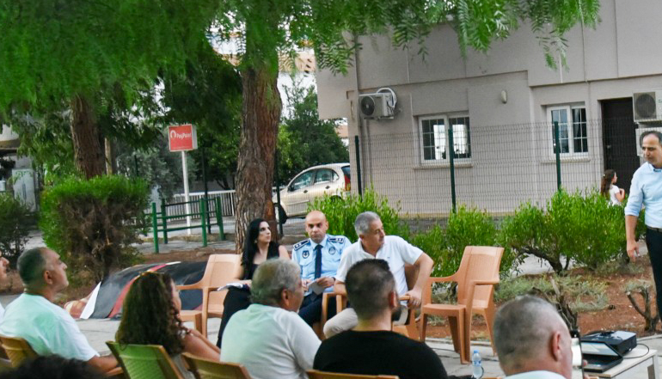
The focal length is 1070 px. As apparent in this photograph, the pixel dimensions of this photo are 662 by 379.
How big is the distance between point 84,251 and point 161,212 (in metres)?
7.49

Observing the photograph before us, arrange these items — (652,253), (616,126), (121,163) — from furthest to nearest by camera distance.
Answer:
(121,163), (616,126), (652,253)

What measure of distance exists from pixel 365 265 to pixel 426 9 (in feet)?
3.80

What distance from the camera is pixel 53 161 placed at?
74.8ft

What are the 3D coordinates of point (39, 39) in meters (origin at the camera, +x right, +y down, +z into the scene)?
(-1.08, -0.55, 4.00)

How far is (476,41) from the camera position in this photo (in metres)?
4.75

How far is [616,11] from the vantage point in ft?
68.3

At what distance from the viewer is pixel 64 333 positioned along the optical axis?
5.28 m

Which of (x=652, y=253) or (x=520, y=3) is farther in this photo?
(x=652, y=253)

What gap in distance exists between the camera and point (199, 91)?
59.5 feet

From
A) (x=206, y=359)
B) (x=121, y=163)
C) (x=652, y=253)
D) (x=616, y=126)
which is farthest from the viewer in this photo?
(x=121, y=163)

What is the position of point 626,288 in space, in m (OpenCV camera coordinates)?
(2.74, 0.92, 9.80)

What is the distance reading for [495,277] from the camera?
8554 millimetres

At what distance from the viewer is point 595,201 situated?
511 inches

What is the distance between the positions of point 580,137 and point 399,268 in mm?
14541

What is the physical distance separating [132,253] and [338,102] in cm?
1015

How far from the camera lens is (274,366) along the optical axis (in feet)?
15.2

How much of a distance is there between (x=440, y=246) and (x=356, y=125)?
1218cm

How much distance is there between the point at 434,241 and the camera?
12.3m

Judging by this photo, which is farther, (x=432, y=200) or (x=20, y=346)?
(x=432, y=200)

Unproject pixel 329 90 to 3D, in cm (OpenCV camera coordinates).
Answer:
(-2, -235, 2554)

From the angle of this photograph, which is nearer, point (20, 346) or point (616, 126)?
point (20, 346)

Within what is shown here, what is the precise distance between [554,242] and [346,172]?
1768 centimetres
